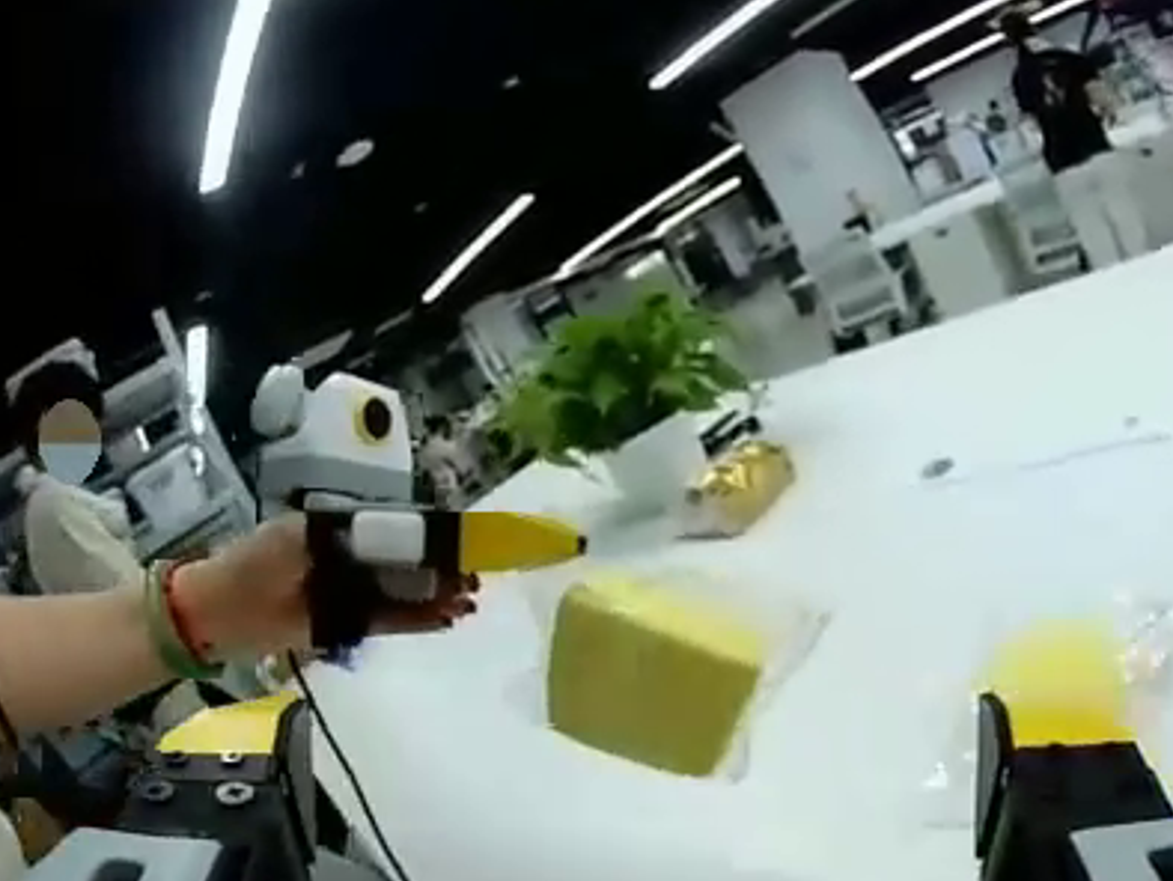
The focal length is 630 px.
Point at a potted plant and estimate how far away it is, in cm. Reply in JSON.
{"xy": [620, 388], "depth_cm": 87.5}
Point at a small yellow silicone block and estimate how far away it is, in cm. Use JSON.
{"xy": [653, 677], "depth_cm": 21.5}
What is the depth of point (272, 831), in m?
0.063
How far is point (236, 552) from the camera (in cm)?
27.2
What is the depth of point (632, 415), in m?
0.899
